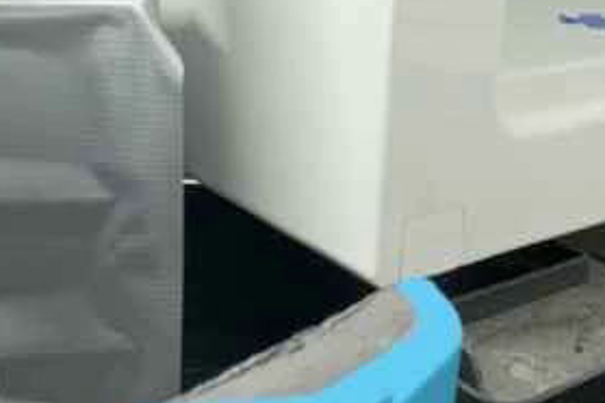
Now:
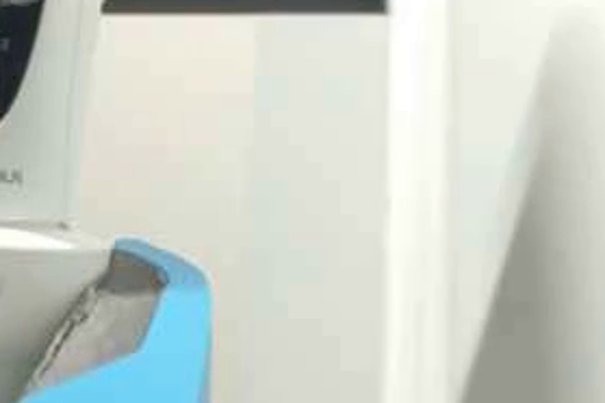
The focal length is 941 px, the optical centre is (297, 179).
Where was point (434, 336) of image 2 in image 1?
out of view
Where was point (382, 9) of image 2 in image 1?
out of view
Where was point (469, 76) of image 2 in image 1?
out of view
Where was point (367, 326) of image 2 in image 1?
out of view
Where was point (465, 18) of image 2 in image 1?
out of view
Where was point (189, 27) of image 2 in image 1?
out of view
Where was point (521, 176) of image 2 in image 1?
out of view
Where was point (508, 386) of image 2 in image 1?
out of view
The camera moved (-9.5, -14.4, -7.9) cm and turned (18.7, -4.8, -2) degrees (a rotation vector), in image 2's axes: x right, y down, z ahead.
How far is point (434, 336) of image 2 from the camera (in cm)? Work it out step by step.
Same point in image 1: out of view, so can't triangulate
Estimated depth ≈ 27.1 cm
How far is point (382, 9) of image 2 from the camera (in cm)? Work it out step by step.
Same point in image 1: out of view, so can't triangulate
Estimated depth ≈ 31.3 cm
